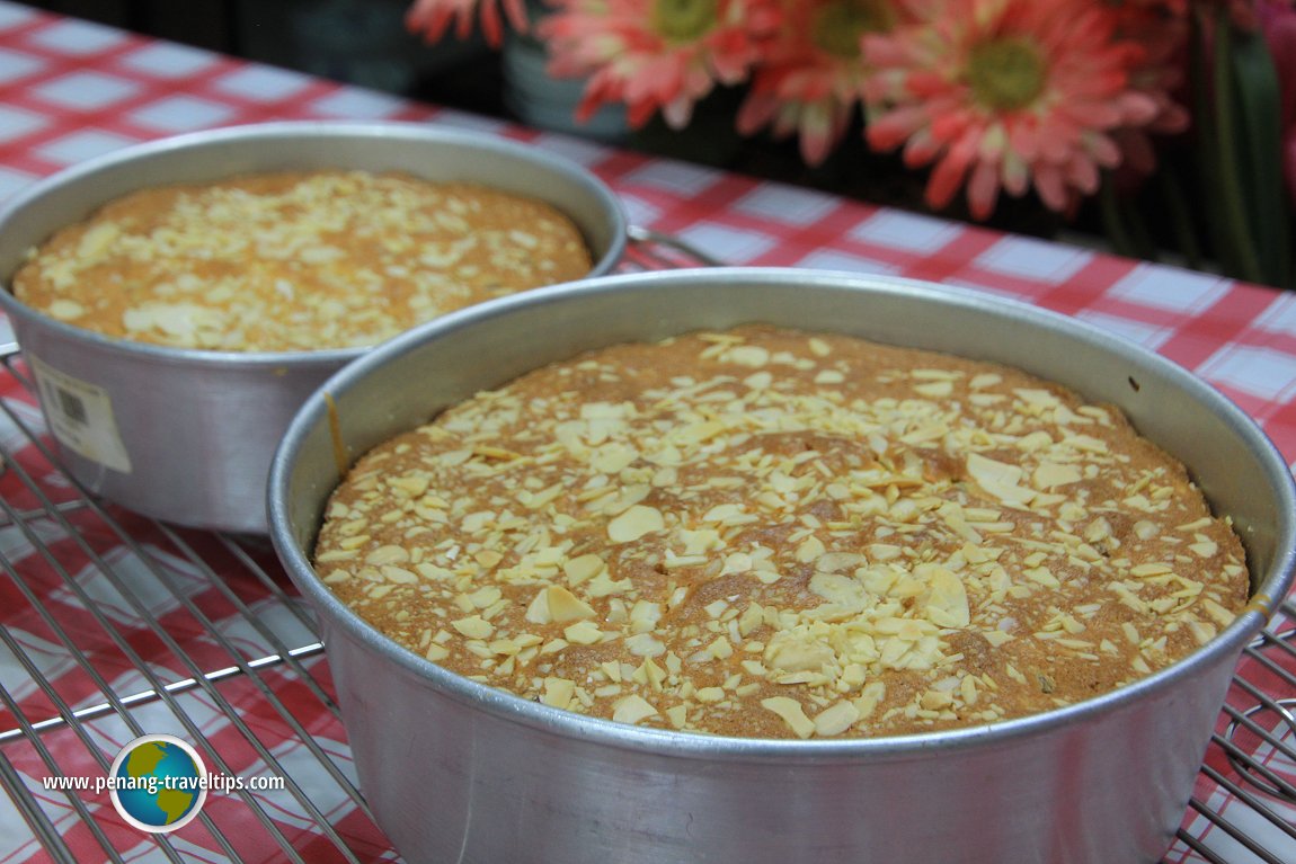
[request] How far back from the lens is the golden brown cake crust at 782,541? Tell me briefly.
[reply] The camera is 52.6 centimeters from the golden brown cake crust at 782,541.
[request] Give me the direct distance from the price sticker on pan at 80,416 to the golden brown cake crust at 782,541. Tell me briefly.
[reply] Estimated: 20.6 centimeters.
[request] how long the price sticker on pan at 80,416 is? Tell me briefly.
[reply] I make the price sticker on pan at 80,416 about 4.3 centimeters.
